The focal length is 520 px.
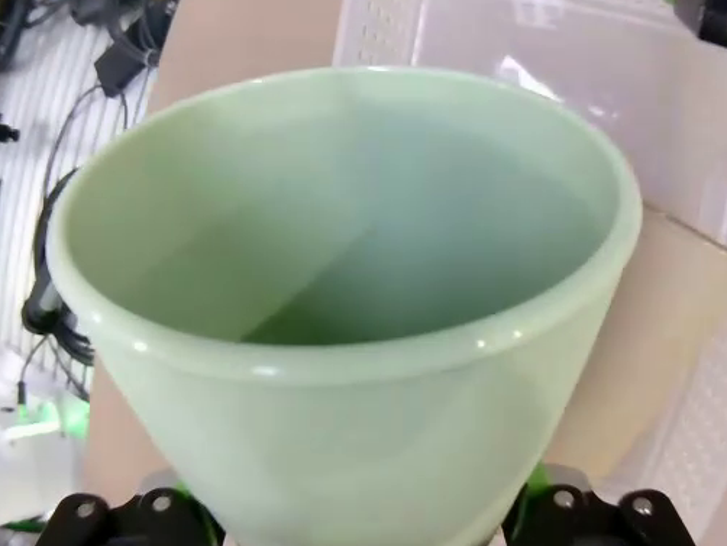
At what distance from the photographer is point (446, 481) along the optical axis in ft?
0.217

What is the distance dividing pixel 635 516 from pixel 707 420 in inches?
8.61

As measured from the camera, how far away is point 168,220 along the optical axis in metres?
0.101

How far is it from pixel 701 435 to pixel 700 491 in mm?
36

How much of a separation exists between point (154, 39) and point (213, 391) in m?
0.577

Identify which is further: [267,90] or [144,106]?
[144,106]

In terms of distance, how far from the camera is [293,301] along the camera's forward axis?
13.4 centimetres

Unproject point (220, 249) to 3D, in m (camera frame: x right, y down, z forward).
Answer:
(-0.032, -0.005, 0.115)

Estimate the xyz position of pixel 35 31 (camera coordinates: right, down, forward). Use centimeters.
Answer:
(-48.8, -35.9, 61.9)

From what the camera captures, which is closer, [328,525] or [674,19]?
[328,525]

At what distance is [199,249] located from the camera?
0.110 meters

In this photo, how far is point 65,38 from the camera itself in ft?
1.948

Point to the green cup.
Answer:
(343,304)

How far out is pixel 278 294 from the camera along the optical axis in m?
0.130

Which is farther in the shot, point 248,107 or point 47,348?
point 47,348

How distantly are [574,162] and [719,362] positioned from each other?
9.30 inches

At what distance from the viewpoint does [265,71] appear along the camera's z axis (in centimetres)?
33.2

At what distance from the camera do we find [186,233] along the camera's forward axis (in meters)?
0.106
